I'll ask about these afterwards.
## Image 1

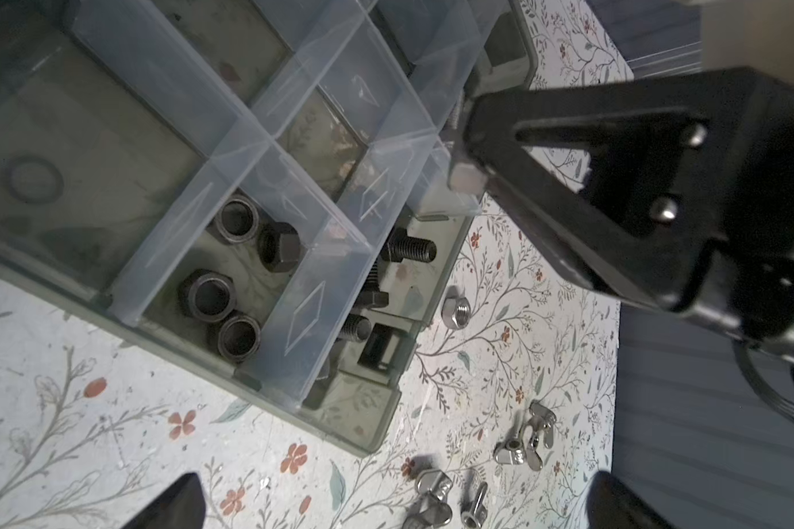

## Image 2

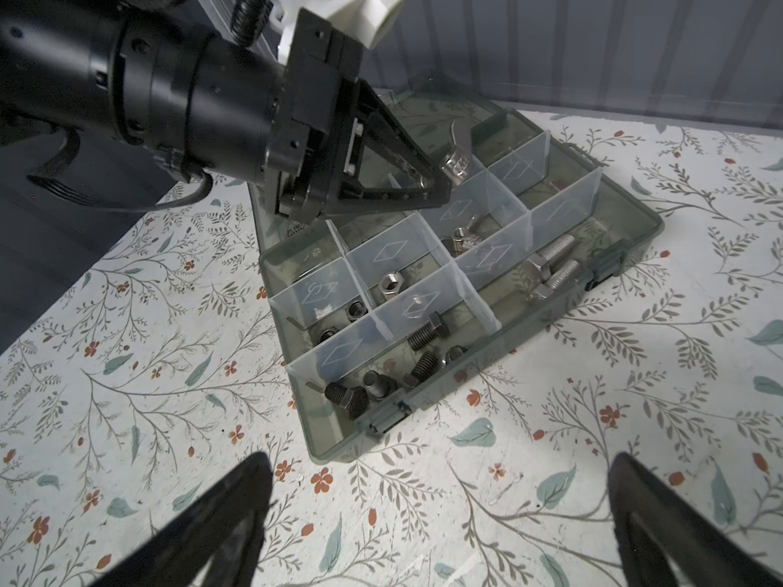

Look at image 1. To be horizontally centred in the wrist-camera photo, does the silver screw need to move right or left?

left

